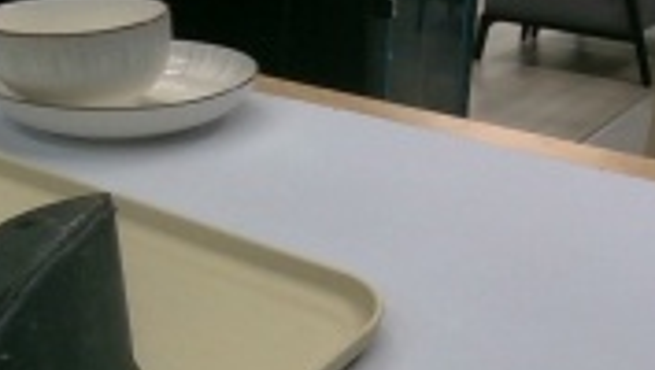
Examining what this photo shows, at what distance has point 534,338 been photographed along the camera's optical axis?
0.307 m

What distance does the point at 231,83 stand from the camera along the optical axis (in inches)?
22.32

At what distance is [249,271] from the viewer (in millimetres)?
354

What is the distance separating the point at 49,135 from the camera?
53.9 centimetres

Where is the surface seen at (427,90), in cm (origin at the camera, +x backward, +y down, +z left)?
(-191.4, -21.9, -24.0)

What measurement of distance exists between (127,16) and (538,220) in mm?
321

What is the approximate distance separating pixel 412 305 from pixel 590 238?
0.114m

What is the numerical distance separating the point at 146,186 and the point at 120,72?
0.086 m

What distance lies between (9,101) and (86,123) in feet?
0.163

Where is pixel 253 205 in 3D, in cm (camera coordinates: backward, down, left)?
(-43.5, 1.2, 3.8)

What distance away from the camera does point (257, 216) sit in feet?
1.382

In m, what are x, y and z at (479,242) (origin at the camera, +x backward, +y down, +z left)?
(-0.390, 0.028, -0.075)

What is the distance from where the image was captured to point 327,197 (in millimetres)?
442

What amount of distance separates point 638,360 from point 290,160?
263 millimetres

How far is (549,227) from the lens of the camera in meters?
0.404

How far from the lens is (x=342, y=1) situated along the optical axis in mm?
1585

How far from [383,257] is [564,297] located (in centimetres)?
8.6

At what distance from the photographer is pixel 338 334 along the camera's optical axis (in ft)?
1.005
